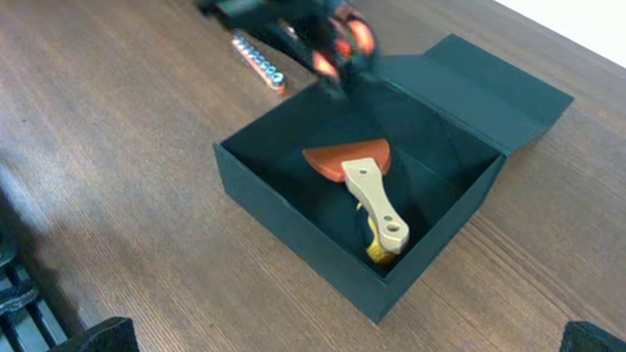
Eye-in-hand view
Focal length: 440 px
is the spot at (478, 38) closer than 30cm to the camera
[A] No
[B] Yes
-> [A] No
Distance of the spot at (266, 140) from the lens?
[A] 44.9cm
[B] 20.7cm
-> [A] 44.9cm
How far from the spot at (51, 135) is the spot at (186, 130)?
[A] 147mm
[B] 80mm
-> [A] 147mm
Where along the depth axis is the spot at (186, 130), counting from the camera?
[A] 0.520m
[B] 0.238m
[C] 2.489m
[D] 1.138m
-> [A] 0.520m
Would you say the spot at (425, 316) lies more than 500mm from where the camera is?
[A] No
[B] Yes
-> [A] No
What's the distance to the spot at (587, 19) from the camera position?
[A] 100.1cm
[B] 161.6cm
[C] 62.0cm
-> [C] 62.0cm
